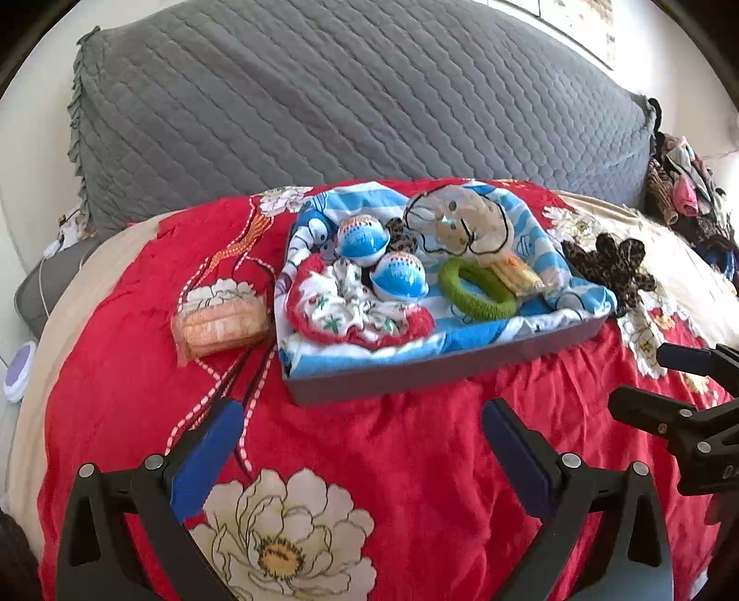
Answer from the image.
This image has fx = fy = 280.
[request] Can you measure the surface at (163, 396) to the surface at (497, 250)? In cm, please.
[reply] approx 31.6cm
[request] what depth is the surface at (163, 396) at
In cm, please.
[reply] Its depth is about 18.0cm.
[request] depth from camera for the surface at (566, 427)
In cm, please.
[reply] 16.5cm.
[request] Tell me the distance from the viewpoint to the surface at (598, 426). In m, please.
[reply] 0.158m or so.
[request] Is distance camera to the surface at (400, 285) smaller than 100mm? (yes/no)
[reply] no
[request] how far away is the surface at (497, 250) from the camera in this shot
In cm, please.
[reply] 23.9cm, roughly.
